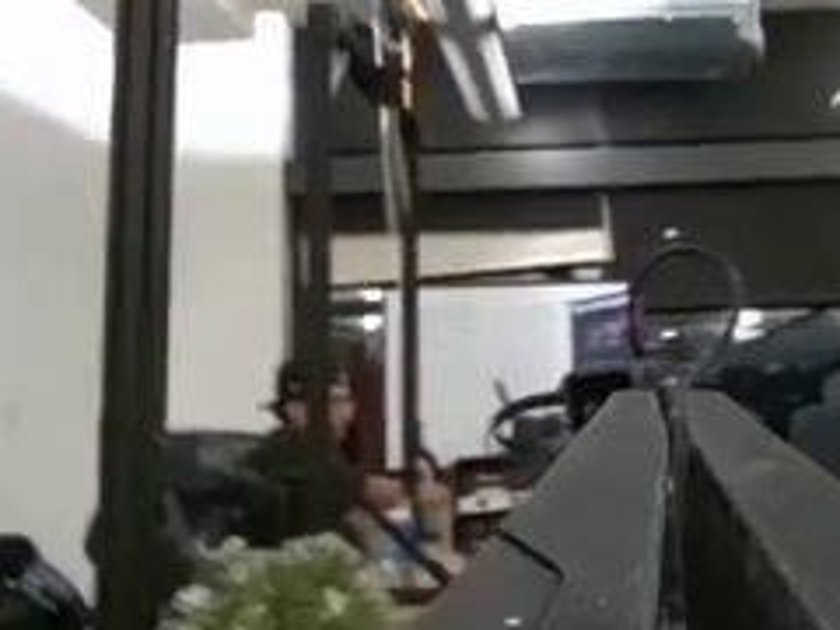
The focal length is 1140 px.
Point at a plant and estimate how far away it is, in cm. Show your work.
Position in the image: (281, 614)
Opposite edges: (166, 609), (397, 609)
Apparent span = 397 − 166 = 231 px
Physical span ≈ 12.8 cm
Distance from the camera = focal length × physical span / apparent span = 1140 × 12.8 / 231 = 63.2 cm
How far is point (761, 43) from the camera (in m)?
4.473
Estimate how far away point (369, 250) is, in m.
3.707
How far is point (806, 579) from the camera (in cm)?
6.9
